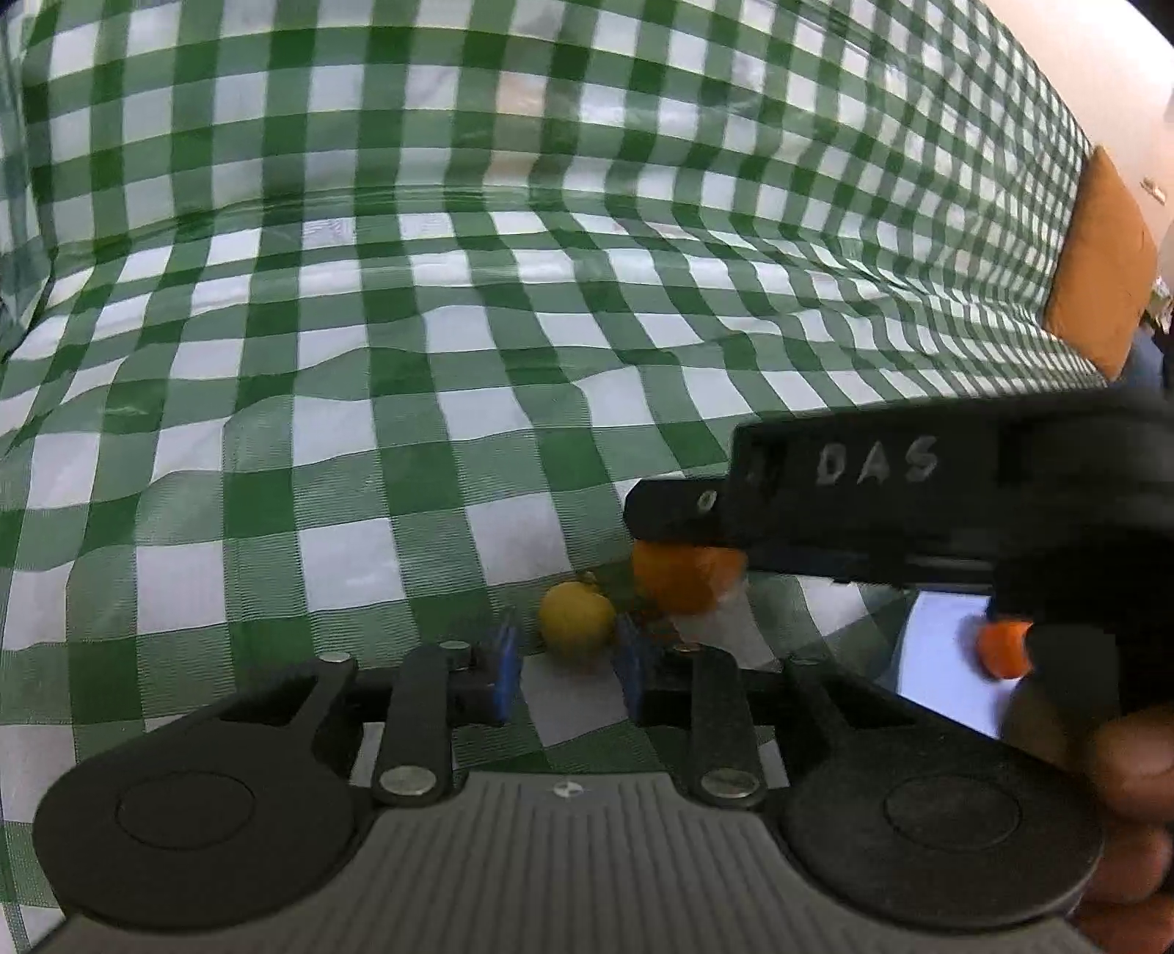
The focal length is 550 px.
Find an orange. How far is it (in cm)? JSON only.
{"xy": [687, 581], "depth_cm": 15.5}
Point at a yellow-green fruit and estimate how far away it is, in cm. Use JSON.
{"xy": [577, 617], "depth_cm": 15.5}
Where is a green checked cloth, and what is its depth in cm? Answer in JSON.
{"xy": [397, 282], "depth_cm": 26.6}
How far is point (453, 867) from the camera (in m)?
0.045
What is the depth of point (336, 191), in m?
0.290
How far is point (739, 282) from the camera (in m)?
0.356
